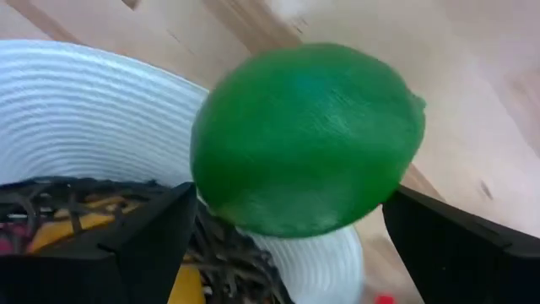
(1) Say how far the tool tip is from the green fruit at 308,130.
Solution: 3.8 cm.
